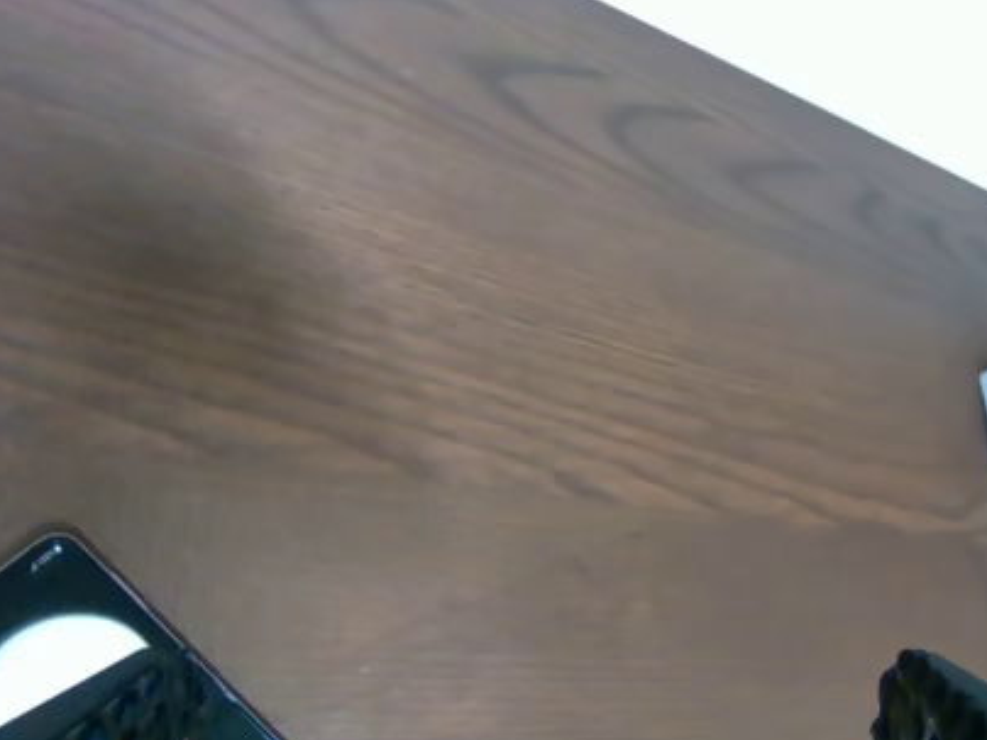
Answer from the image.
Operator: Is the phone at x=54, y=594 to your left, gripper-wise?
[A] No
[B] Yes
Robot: [B] Yes
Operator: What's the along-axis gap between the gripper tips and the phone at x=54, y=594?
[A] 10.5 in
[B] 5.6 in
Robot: [B] 5.6 in
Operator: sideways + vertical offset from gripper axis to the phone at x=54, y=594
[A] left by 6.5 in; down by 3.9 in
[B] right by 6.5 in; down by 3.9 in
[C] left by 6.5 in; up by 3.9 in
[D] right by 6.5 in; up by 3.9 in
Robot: [A] left by 6.5 in; down by 3.9 in
